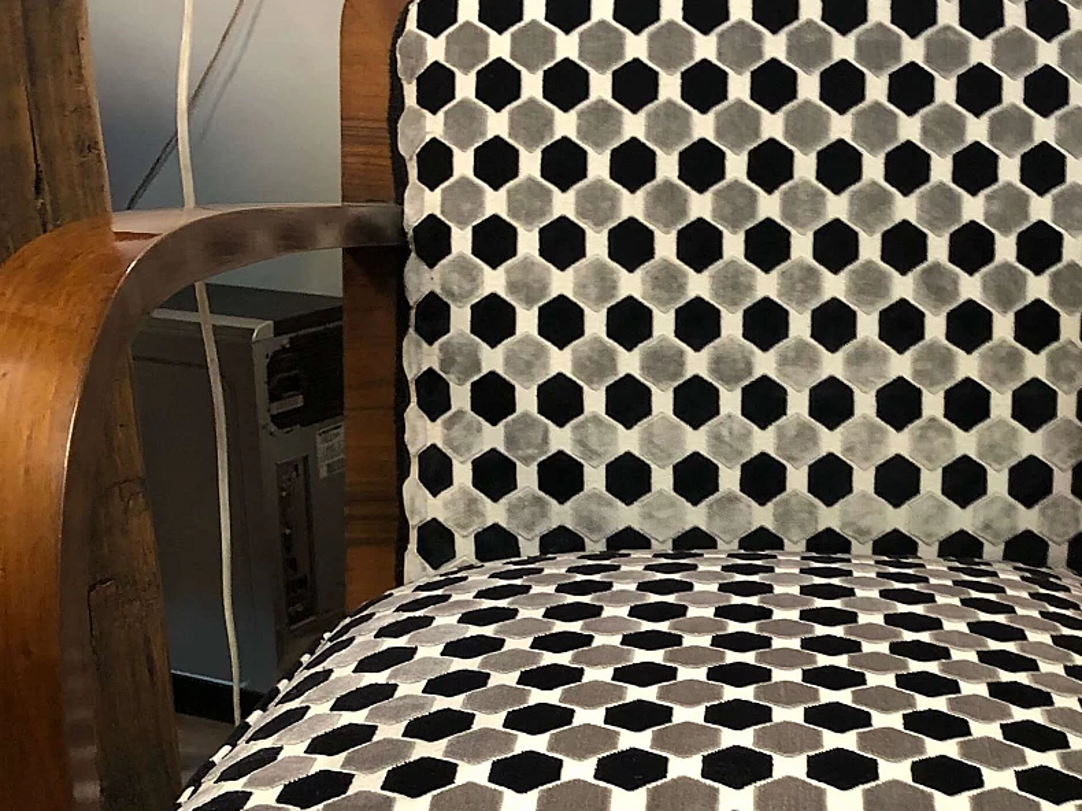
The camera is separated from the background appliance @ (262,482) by 63 in.
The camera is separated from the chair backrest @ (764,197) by 49 in.
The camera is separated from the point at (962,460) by 50 in.
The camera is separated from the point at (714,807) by 36 in.
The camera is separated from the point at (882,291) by 49 in.
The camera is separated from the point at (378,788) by 37 in.
